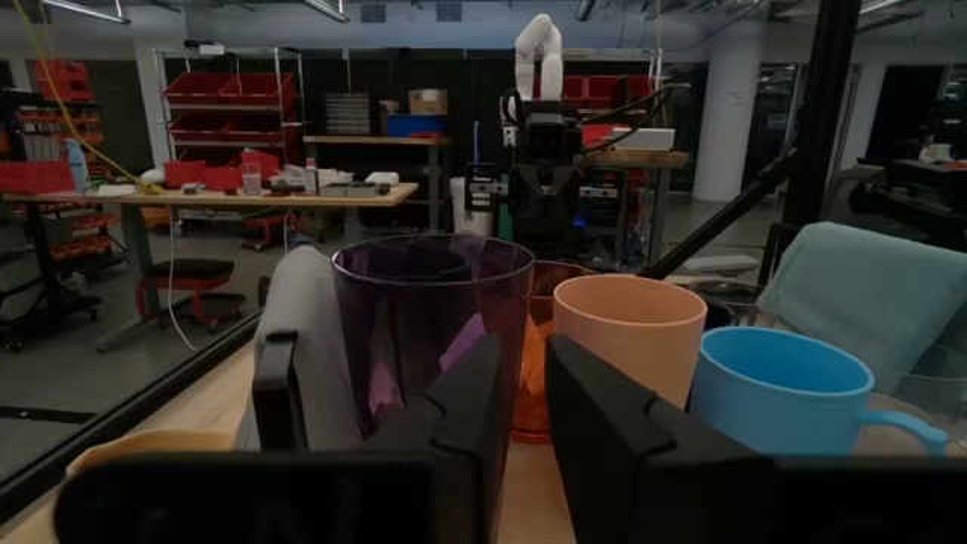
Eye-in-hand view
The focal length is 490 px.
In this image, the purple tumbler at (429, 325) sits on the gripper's left.
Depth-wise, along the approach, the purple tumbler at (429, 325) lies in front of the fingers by 0.07m.
